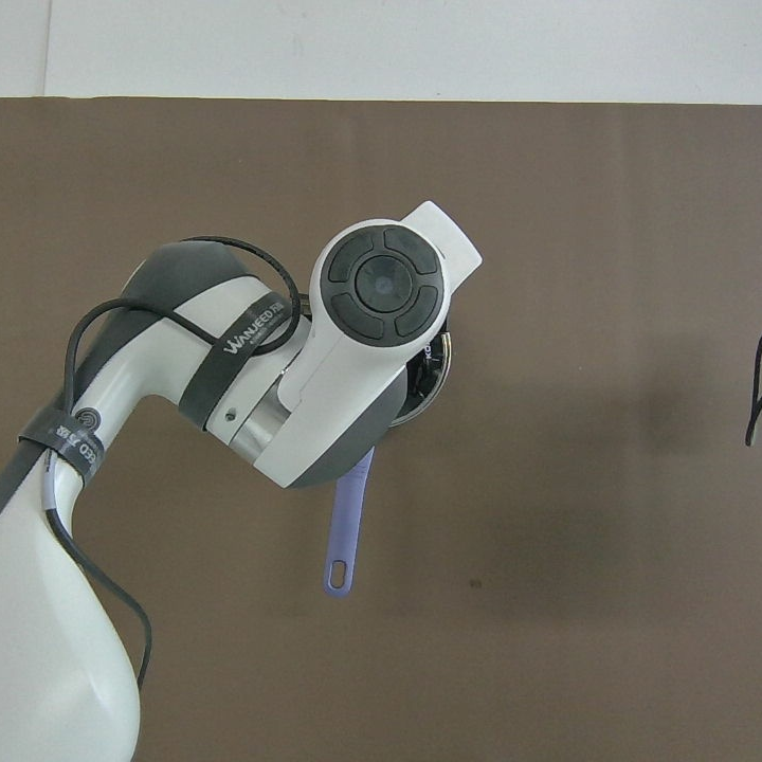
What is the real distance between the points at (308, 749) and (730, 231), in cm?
80.7
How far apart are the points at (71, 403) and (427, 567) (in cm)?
55.1
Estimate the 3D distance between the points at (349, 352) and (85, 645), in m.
0.20
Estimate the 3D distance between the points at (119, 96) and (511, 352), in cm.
59.4
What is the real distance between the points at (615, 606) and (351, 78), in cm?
73.0
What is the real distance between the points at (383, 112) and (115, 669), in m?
0.77
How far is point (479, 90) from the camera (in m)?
0.94
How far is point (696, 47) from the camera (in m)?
0.95
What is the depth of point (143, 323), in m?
0.43
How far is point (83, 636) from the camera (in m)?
0.36
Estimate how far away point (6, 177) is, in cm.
91.2
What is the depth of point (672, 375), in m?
0.89
